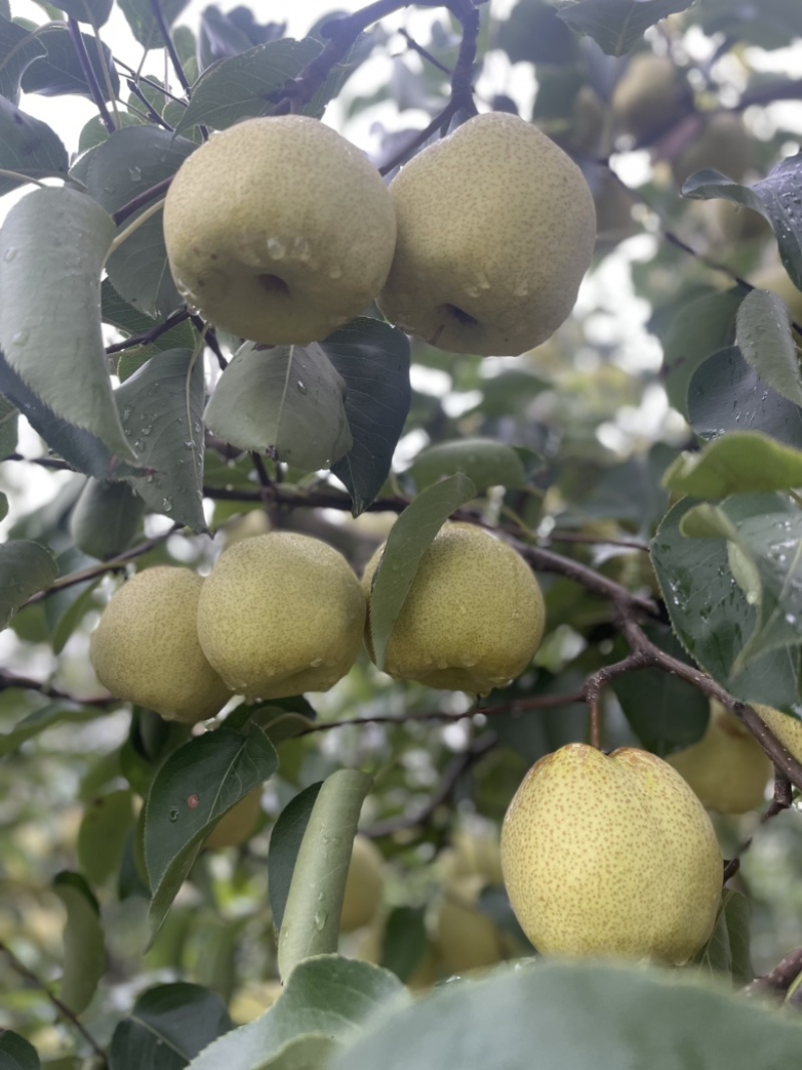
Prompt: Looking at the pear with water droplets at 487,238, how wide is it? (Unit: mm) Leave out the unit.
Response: 83

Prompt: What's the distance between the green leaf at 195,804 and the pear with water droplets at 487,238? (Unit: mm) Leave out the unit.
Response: 235

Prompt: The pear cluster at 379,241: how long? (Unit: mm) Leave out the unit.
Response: 145

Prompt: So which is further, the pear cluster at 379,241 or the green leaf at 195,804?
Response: green leaf

